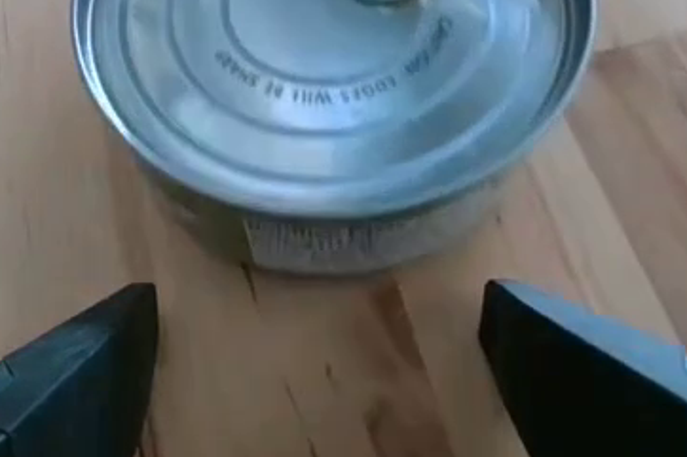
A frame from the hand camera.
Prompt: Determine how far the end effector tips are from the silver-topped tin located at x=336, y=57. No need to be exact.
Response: 5 centimeters

